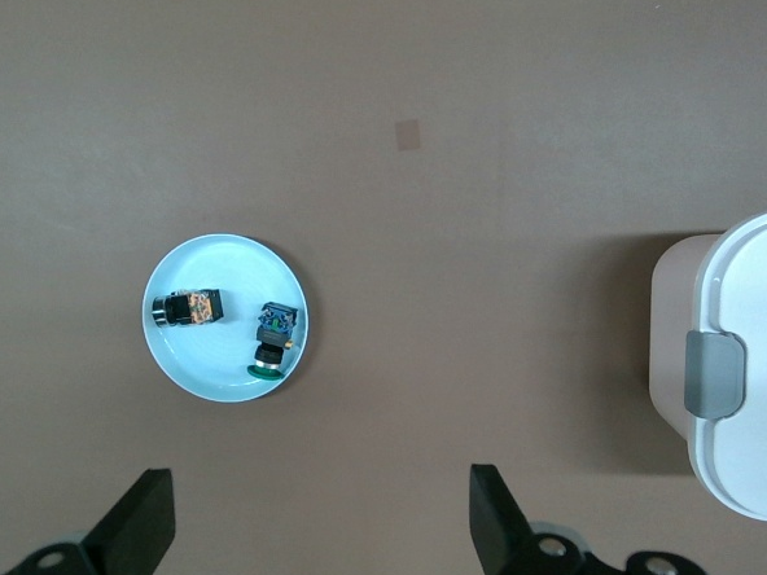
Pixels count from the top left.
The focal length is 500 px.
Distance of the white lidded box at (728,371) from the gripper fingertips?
34.6 centimeters
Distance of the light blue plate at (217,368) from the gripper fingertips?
42.8 centimeters
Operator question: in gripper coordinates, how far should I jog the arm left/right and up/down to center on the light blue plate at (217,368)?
14.8 centimeters to the left, then 6.5 centimeters down
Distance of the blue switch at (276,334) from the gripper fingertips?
37.2 centimeters
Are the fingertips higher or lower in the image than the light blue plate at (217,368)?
lower
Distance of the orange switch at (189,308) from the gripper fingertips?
40.3 centimeters
